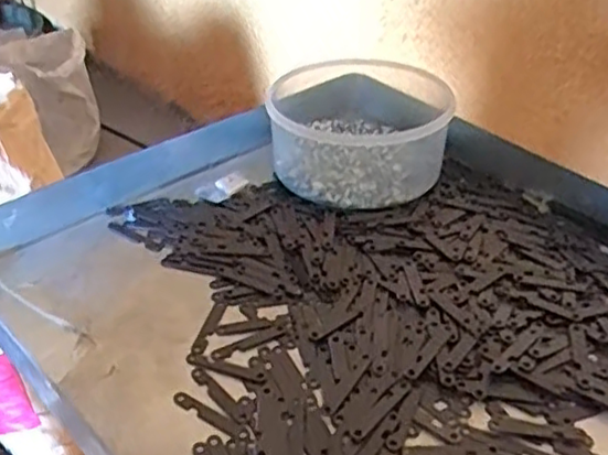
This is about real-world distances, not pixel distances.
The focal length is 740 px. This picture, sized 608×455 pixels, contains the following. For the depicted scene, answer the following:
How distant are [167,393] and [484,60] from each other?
1257 millimetres

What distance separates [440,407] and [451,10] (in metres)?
1.27

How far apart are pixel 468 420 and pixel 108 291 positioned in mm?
249

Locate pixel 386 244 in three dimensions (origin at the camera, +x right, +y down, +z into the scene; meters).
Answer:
(0.061, 0.012, 0.546)

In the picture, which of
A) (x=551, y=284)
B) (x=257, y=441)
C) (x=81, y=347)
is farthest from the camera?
(x=551, y=284)

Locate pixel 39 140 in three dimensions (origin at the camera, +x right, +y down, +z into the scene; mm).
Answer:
(-450, -148, 1222)

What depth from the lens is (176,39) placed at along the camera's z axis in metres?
2.69

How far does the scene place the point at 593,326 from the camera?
48.0cm

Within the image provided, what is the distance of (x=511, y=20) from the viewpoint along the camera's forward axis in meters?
1.45

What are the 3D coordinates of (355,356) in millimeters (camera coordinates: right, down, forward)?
(31, 78, 449)

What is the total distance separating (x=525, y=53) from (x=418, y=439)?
46.97 inches

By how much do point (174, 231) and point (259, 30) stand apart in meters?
1.74

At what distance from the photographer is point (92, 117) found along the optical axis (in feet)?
7.65

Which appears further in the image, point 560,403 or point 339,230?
point 339,230

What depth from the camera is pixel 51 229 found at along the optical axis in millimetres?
545

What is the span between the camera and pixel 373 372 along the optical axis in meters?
0.44

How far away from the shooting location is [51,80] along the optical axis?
2.12 m

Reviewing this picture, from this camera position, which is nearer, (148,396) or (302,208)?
(148,396)

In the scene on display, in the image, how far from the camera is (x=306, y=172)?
1.975ft

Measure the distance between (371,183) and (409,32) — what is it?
3.666 ft

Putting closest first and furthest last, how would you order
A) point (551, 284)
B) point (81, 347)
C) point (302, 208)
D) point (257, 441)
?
1. point (257, 441)
2. point (81, 347)
3. point (551, 284)
4. point (302, 208)

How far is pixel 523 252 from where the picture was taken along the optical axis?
1.777ft
